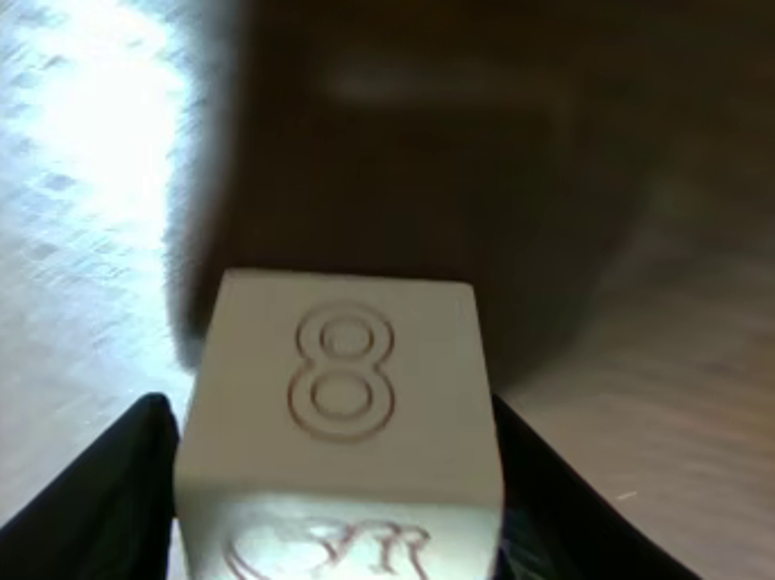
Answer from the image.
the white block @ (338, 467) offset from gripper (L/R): right: 0.4 cm
